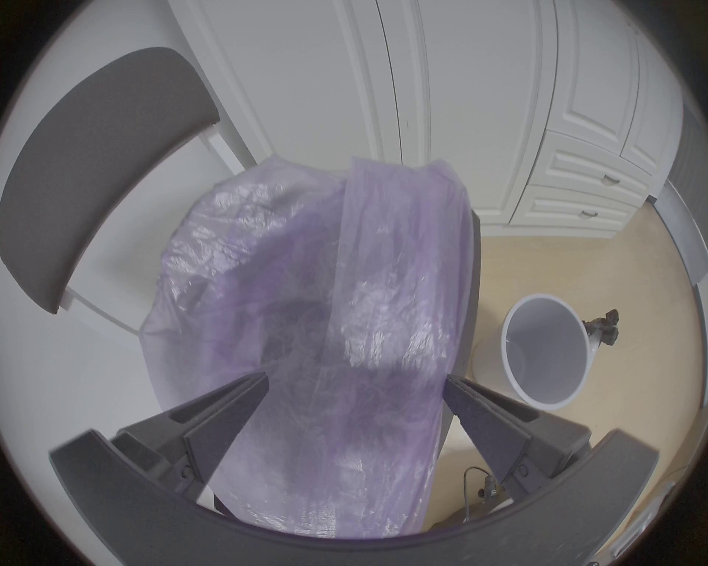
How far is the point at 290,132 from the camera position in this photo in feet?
1.270

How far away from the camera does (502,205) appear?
51.6cm

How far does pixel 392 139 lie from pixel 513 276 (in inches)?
23.88

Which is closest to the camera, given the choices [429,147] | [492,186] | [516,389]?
[516,389]

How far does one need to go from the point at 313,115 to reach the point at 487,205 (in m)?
0.584

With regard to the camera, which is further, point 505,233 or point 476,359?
point 505,233

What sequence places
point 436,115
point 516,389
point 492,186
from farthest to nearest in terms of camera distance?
point 492,186
point 436,115
point 516,389

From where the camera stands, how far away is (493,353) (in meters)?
0.315

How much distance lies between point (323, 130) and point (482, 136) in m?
0.399

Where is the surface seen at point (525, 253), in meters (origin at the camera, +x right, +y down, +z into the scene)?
(0.678, -0.120, 0.589)

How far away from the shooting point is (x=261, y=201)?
0.140 meters

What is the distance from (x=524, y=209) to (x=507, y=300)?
32.8 centimetres

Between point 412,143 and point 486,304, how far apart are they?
0.529 meters

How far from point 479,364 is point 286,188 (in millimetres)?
539

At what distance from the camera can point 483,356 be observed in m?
0.379

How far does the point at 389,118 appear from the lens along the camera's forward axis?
0.351 m

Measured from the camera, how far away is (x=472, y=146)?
0.375 meters

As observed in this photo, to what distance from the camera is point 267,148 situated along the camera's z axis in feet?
1.379

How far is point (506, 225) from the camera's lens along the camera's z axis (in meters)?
0.590

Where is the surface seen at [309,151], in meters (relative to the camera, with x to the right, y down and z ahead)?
(-0.116, -0.350, 0.434)

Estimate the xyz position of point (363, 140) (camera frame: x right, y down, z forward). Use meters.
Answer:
(0.025, -0.356, 0.406)

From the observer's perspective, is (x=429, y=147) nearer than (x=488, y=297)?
Yes

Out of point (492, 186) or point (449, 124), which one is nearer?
point (449, 124)
